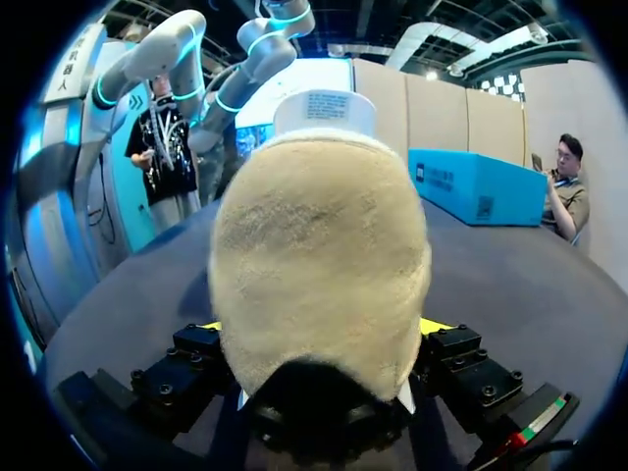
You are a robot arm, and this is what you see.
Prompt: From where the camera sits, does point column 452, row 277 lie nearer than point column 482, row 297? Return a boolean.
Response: false

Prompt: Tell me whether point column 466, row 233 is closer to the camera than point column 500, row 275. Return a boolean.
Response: false

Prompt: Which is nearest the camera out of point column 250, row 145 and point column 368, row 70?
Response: point column 368, row 70

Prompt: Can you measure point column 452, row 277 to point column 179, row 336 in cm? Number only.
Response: 23.9

